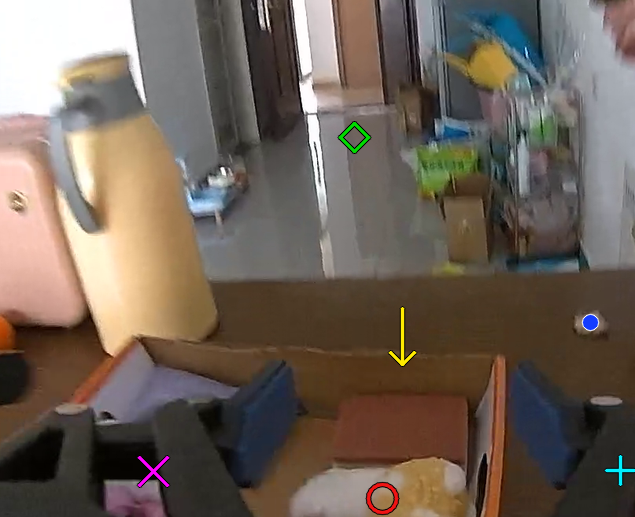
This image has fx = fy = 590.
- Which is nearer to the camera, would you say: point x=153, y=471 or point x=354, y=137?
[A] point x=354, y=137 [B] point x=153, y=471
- B
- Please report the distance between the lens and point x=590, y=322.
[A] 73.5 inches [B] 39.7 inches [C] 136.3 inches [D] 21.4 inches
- D
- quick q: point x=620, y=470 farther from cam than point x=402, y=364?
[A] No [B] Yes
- A
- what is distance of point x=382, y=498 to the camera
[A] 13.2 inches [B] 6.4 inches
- A
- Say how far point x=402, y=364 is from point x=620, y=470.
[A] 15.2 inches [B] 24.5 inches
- A
